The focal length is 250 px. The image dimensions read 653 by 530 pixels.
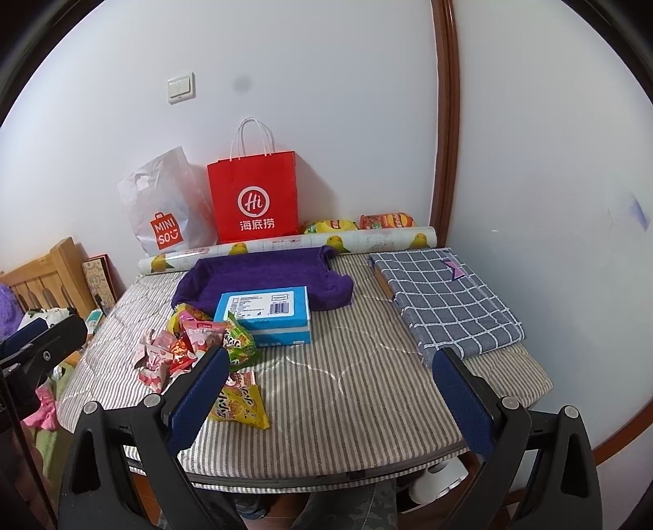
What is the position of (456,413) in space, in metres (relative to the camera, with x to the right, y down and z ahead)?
(0.050, 0.054, 0.081)

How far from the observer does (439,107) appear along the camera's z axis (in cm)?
60.9

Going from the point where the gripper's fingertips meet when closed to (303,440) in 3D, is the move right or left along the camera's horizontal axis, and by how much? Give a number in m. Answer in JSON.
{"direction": "left", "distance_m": 0.036}

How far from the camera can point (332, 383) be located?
0.335 meters

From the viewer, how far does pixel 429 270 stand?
547 millimetres

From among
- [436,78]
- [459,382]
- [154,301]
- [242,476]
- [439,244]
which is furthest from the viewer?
[439,244]

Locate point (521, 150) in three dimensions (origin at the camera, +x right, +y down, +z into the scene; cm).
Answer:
(43.1, -29.1, 39.7)

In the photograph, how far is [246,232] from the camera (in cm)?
65.5

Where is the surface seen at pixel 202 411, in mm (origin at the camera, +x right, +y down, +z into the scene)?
(-50, 51, 78)

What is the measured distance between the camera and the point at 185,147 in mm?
580

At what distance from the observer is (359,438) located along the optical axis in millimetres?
263

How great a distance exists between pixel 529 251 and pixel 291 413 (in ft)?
1.891

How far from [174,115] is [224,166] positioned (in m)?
0.272

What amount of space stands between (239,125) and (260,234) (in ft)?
1.071

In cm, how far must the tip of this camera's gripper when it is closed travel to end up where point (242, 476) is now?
23.5

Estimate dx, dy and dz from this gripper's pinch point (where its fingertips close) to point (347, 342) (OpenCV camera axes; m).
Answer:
(0.025, 0.069, 0.276)

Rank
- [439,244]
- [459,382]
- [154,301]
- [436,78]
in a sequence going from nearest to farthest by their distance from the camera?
[459,382]
[154,301]
[436,78]
[439,244]

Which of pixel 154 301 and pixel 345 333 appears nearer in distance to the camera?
pixel 345 333

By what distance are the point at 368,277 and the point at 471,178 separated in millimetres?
436

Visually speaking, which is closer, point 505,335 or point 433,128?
point 505,335

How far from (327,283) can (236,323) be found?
9.12 inches

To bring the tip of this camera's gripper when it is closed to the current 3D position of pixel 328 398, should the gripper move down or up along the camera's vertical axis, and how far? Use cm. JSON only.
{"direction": "down", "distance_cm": 12.6}

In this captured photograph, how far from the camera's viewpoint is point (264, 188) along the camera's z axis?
0.598 m

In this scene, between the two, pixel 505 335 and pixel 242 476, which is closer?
pixel 242 476

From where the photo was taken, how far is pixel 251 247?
618mm

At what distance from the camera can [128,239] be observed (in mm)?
694

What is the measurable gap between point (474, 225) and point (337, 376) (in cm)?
58.8
